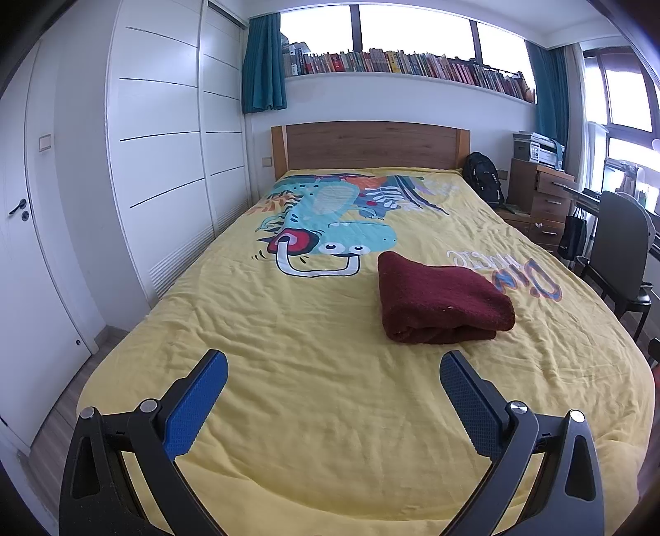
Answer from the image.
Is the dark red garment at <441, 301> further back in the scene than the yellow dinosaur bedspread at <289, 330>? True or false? False
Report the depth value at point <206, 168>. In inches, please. 52
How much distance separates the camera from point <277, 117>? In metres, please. 1.71
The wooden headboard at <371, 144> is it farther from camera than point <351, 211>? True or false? True
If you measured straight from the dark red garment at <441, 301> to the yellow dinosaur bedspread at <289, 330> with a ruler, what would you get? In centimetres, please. 31
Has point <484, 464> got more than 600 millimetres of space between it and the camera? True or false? False
